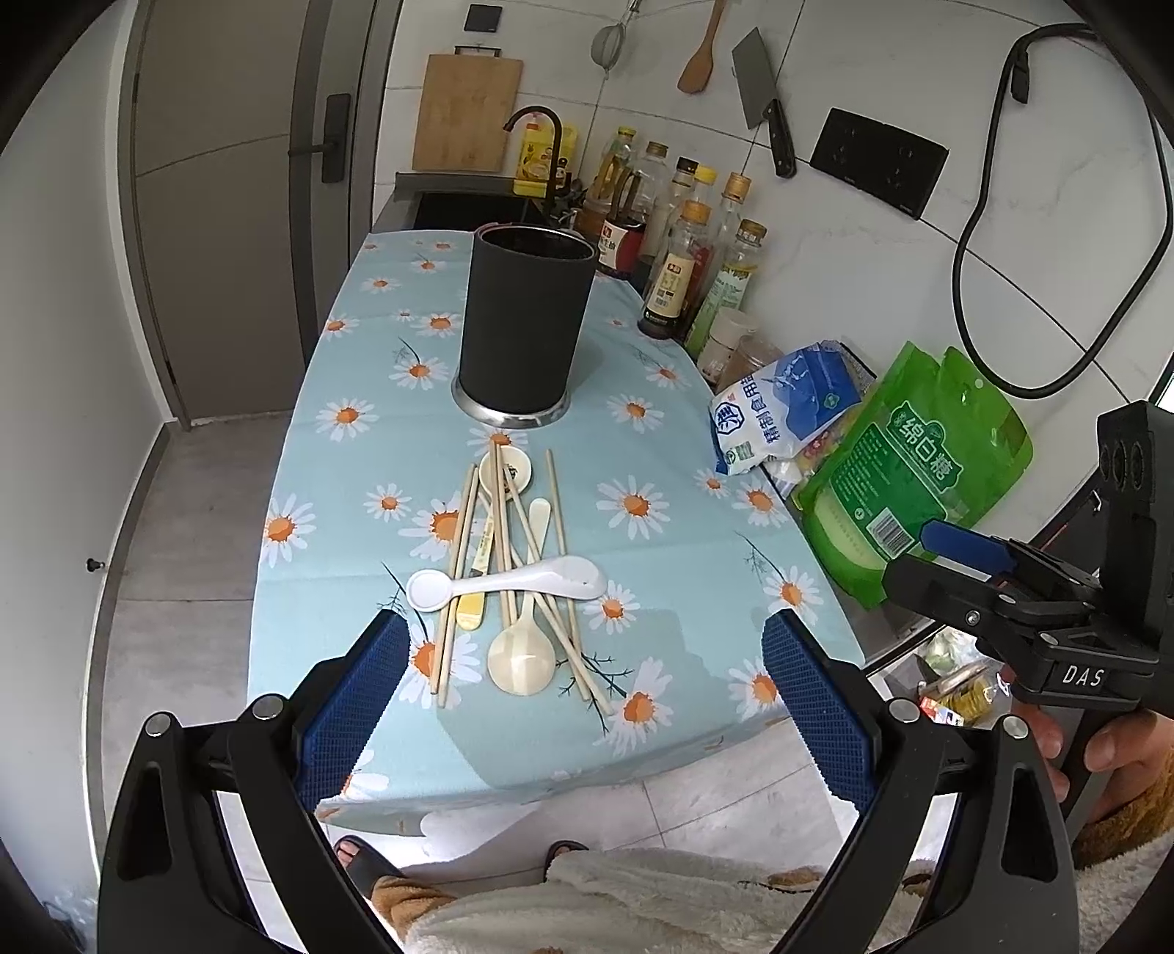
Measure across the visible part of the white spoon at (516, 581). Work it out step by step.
Physical size ~ 13.6 cm
Endpoints: (405, 591), (602, 575)
Size in pixels = sqrt((602 - 405)**2 + (591 - 575)**2) = 198 px
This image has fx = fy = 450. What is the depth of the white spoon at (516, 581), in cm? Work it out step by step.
Depth = focal length * physical size / size in pixels = 450 * 13.6 / 198 = 30.9 cm
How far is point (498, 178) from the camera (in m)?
1.060
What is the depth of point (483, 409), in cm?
41.1
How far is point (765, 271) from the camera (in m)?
0.510
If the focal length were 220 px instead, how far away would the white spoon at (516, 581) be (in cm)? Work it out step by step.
Depth = focal length * physical size / size in pixels = 220 * 13.6 / 198 = 15.1 cm
